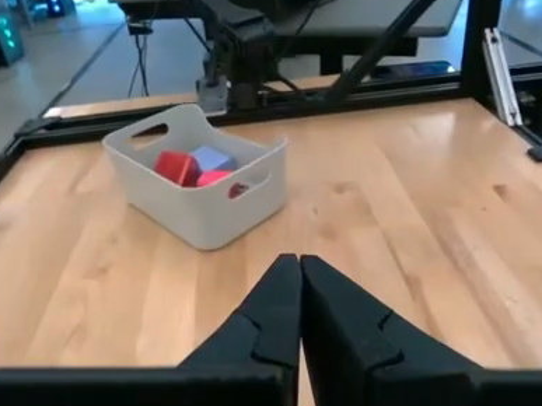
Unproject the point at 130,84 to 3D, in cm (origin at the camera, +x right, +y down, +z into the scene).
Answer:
(-109.4, -92.3, 346.7)

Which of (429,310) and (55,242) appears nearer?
(429,310)

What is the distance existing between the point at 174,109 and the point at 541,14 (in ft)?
13.610

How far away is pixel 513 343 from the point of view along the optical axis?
352 millimetres

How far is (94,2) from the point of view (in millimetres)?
5249

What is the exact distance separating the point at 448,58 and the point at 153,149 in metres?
0.599

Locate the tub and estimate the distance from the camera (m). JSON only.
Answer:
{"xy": [223, 214], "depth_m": 0.449}

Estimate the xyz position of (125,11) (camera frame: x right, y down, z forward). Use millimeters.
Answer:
(-360, -472, 1089)

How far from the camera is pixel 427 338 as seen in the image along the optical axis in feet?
0.222

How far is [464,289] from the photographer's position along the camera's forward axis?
40.1 cm

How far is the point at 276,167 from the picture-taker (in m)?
0.483

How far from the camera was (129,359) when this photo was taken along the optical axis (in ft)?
1.201

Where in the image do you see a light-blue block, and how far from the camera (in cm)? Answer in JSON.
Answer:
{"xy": [213, 158], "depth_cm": 56.9}

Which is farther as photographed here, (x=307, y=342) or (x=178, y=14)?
(x=178, y=14)

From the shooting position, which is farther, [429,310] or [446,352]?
[429,310]

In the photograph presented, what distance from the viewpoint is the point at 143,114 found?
29.51 inches

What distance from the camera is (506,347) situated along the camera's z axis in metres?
0.349

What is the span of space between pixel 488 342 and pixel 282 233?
21.6 cm

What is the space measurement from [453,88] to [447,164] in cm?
21.8
